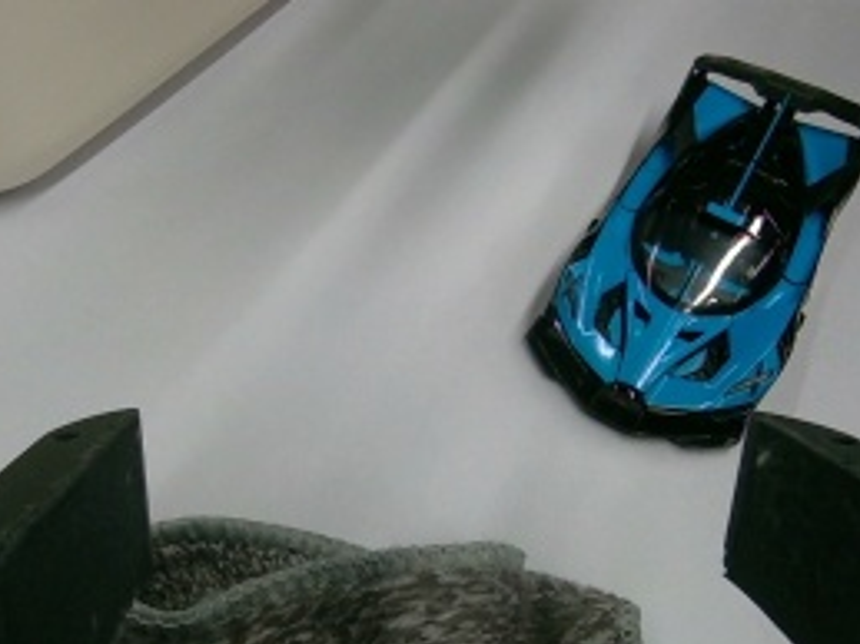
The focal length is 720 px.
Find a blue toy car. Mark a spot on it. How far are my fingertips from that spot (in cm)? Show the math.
Where the fingertips would meet: at (436, 446), depth ~ 11.4 cm
Blue toy car: at (662, 336), depth ~ 20.3 cm
Forward = object depth - fingertip depth = 20.3 - 11.4 = 8.9 cm
Right of the fingertips ~ 7.1 cm
Down from the fingertips ~ -2.5 cm
Straight-line distance = sqrt(forward**2 + right**2 + down**2) = sqrt(8.9**2 + 7.1**2 + (-2.5)**2) = 11.7 cm
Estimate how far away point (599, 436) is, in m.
0.209
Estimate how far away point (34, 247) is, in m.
0.236
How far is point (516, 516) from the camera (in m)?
0.194
